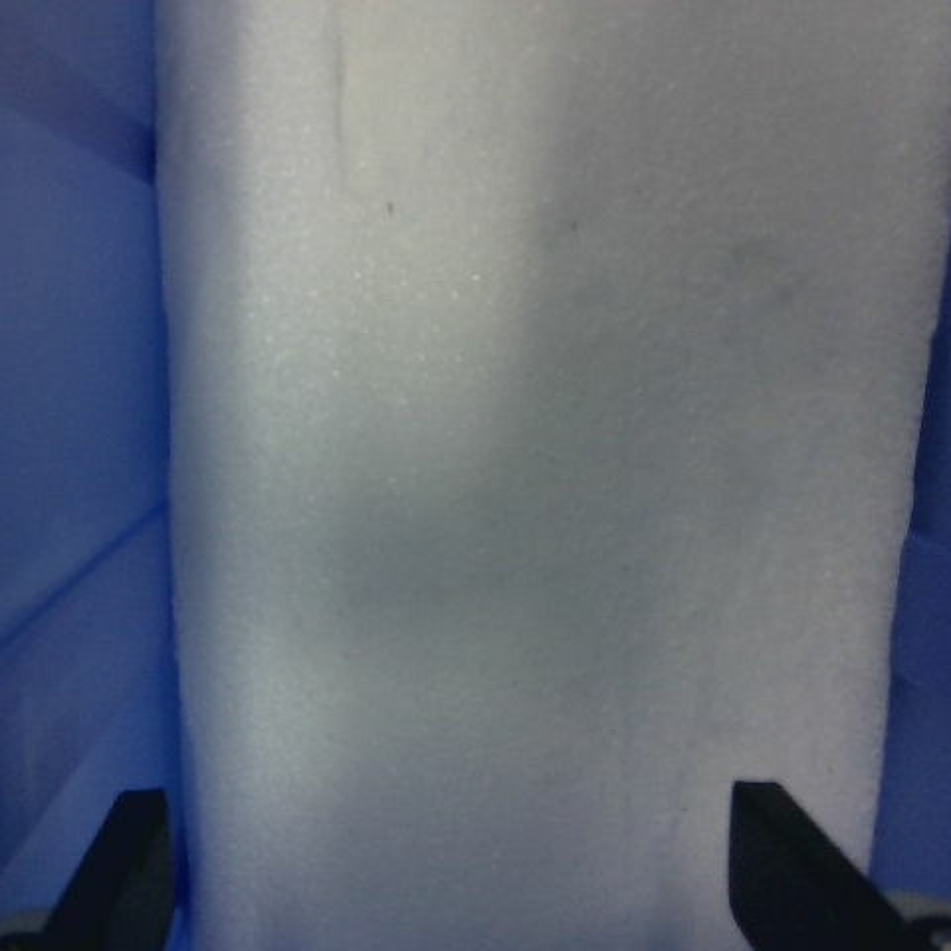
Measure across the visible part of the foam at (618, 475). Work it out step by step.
Real size ≈ 16.8 cm
Edge pixels: (173, 475), (908, 475)
Size in pixels = 908 - 173 = 735 px
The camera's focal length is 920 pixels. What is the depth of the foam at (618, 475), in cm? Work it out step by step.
Distance = focal length × real size / size in pixels = 920 × 16.8 / 735 = 21.0 cm
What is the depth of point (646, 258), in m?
0.203
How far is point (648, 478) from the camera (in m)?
0.210
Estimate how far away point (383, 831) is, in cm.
22.1
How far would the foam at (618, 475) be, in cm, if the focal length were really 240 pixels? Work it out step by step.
Distance = focal length × real size / size in pixels = 240 × 16.8 / 735 = 5.5 cm
